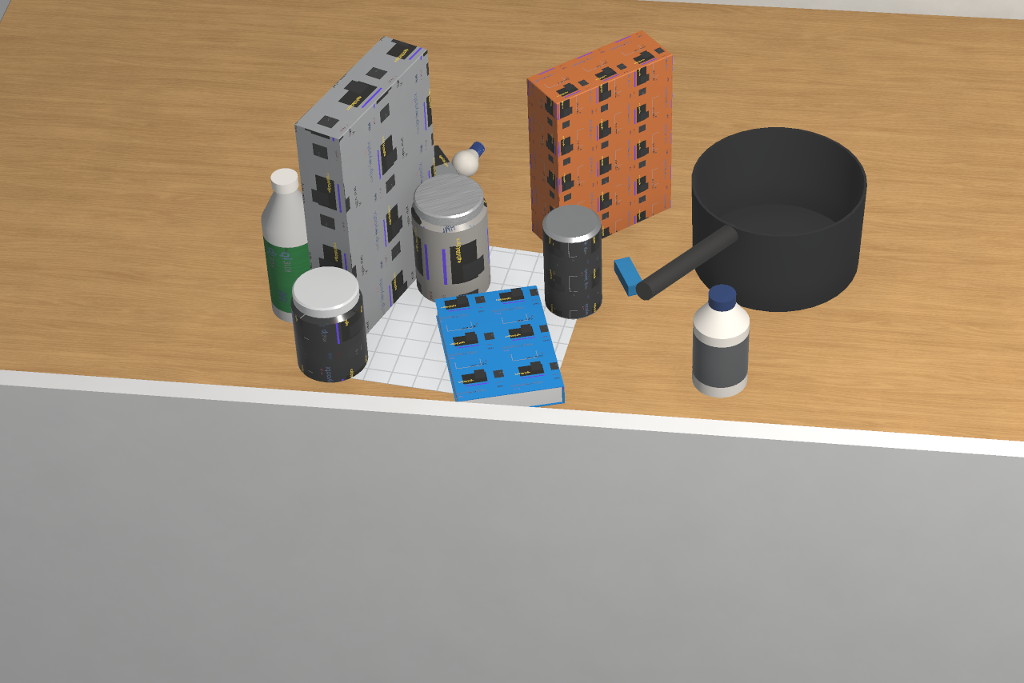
Question: Given the book located at [500, 349] and the surface at [426, 493], return the one farther from the camera. Return JSON.
Answer: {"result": "book located at [500, 349]"}

Question: Measured from the camera, is the jar located at [329, 325] farther than the surface at [178, 18]? Return JSON.
Answer: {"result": false}

Question: How far does the bulb located at [468, 160] lie from the point of view of this shot in m? Return JSON.
Answer: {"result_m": 3.11}

Question: Say how far the bulb located at [468, 160] is from the can located at [572, 261]. Report lengths in m. Return JSON.
Answer: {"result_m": 0.30}

Question: From this vantage point, how far off is the can located at [572, 261] in m? Return JSON.
Answer: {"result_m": 2.87}

Question: Does the surface at [777, 167] or the surface at [732, 589] sit farther from the camera? Return JSON.
Answer: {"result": "surface at [777, 167]"}

Question: Tell me the distance from the camera to the surface at [578, 245]. Report lengths in m. Return JSON.
Answer: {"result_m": 2.85}

